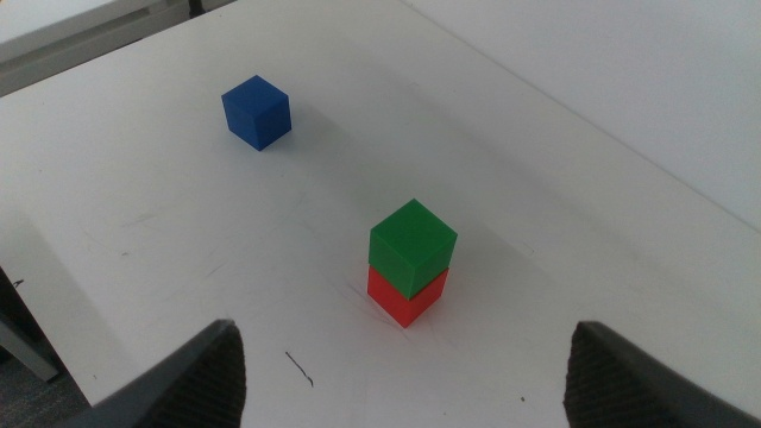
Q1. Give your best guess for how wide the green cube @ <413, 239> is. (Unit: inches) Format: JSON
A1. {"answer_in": 2.7}

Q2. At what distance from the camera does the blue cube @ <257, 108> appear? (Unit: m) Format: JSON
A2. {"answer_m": 0.560}

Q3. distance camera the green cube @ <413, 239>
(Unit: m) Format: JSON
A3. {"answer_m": 0.415}

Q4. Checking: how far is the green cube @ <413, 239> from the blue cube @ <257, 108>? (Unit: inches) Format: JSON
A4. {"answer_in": 9.7}

